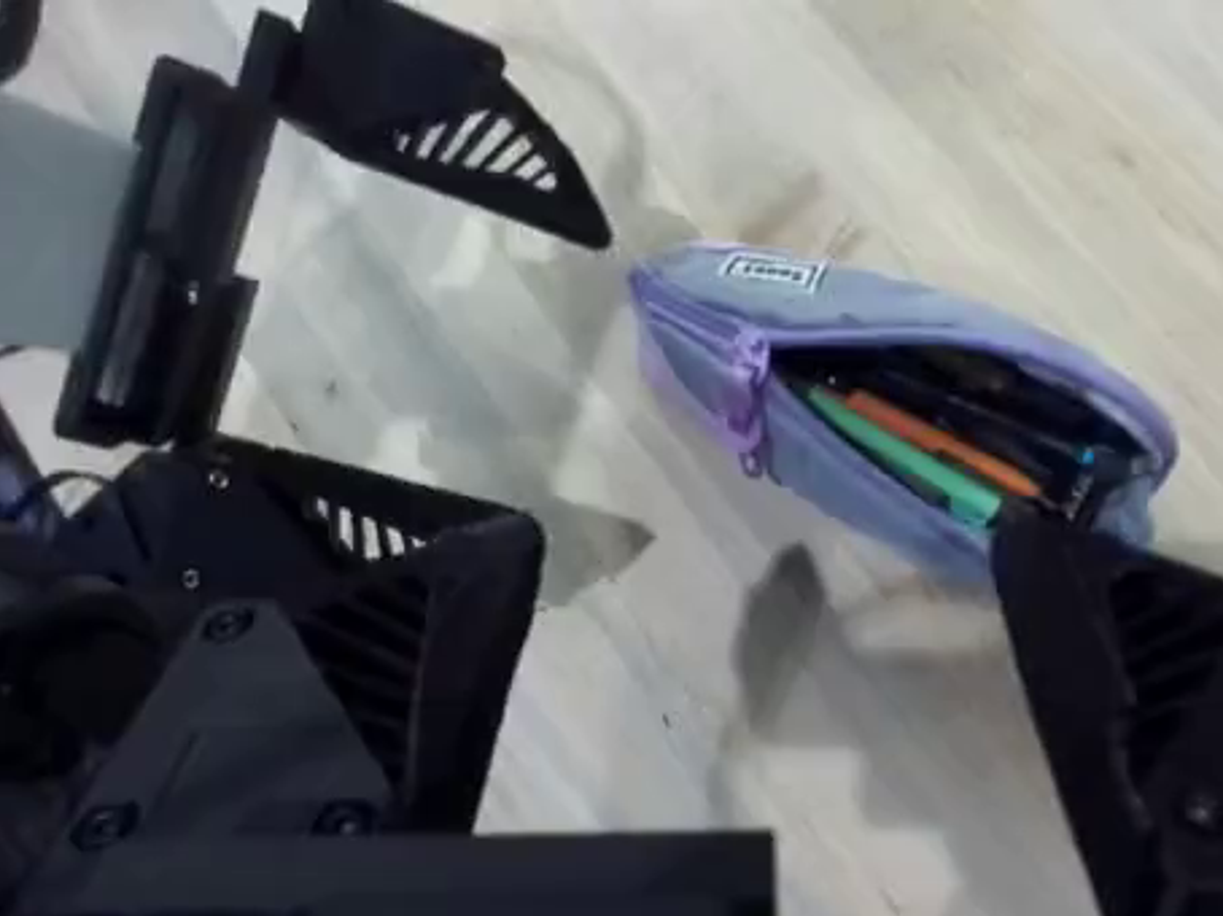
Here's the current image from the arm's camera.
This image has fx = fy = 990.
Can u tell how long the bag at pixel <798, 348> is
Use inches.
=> 8.4 inches or so.
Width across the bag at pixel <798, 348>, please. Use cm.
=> Just about 8.4 centimeters.
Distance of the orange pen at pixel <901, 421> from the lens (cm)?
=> 38.3 centimeters or so.
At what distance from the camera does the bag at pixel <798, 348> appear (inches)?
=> Approximately 13.8 inches.
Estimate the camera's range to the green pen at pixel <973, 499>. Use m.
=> Around 0.370 meters.
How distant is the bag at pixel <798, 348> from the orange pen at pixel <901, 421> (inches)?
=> About 2.3 inches apart.
